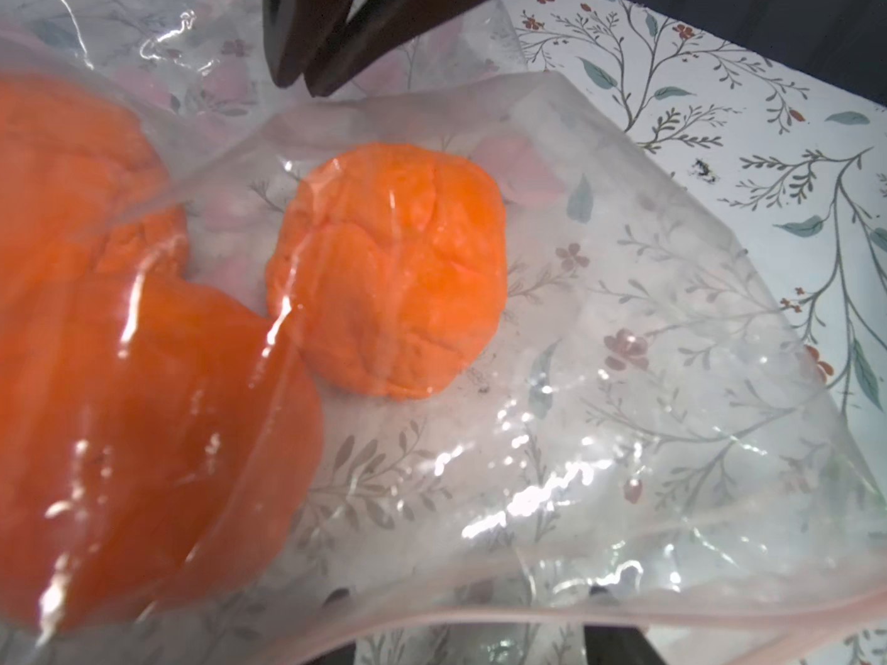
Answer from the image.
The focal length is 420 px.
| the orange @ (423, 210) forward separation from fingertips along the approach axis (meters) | 0.058 |
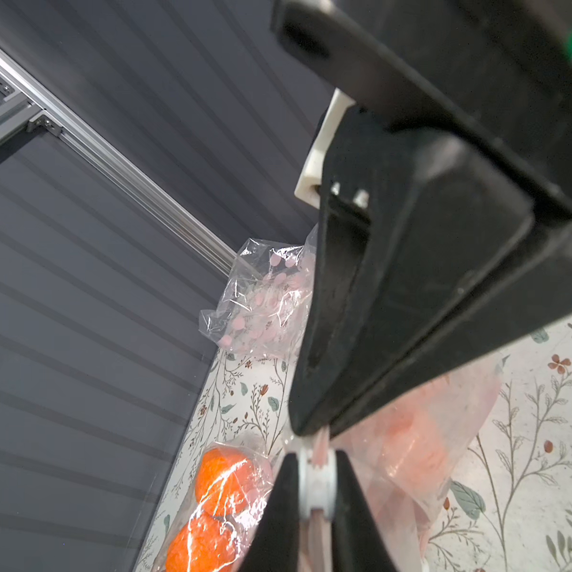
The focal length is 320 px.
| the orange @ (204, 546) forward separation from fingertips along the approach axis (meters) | 0.110 |
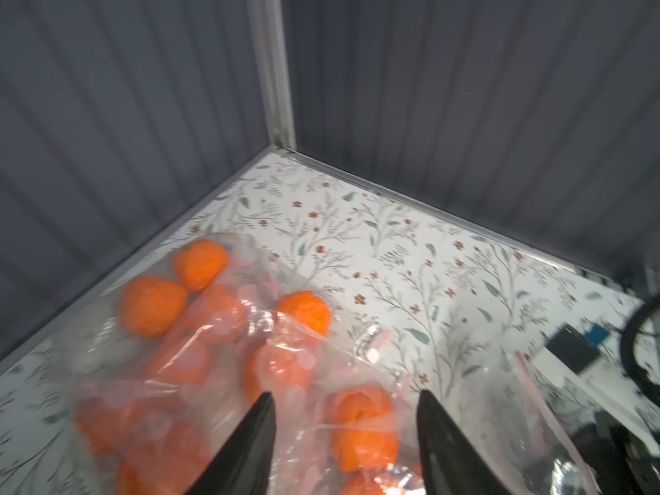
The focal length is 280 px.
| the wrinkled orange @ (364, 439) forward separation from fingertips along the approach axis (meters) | 0.085 |
